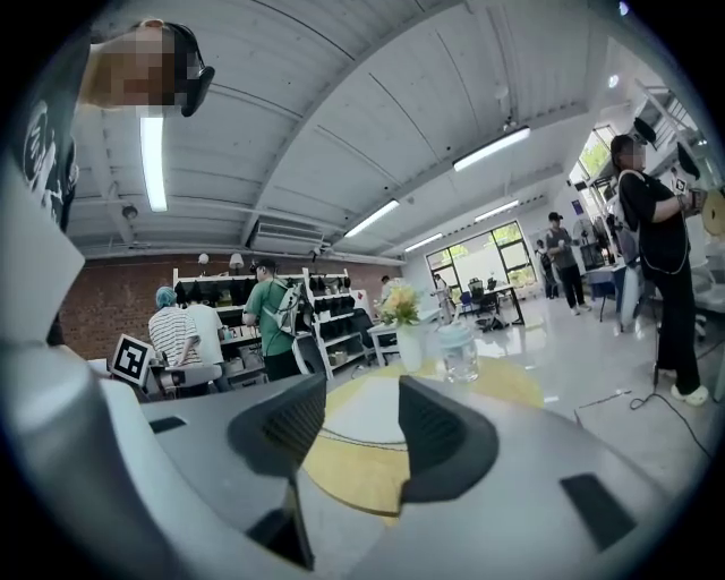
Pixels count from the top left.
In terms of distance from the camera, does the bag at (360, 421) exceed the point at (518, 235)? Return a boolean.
False
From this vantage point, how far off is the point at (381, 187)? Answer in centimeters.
265
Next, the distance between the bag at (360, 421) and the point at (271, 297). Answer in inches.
48
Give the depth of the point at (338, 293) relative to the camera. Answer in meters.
3.48
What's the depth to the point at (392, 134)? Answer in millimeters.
1641
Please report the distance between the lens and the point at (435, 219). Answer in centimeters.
421
